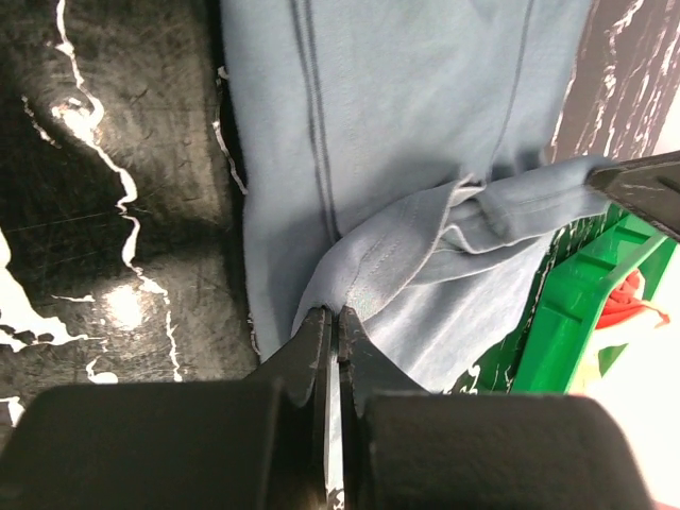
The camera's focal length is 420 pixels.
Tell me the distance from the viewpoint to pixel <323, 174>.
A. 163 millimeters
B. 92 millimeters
A. 163 millimeters
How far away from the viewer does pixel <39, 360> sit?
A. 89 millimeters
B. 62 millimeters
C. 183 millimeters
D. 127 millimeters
D. 127 millimeters
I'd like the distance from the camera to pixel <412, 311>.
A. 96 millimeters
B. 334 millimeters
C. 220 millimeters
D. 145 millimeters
C. 220 millimeters
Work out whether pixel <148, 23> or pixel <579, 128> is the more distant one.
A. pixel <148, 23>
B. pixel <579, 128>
B. pixel <579, 128>
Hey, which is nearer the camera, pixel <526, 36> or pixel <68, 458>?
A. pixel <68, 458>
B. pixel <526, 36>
A. pixel <68, 458>
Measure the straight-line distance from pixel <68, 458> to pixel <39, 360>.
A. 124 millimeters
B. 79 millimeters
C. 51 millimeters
A. 124 millimeters
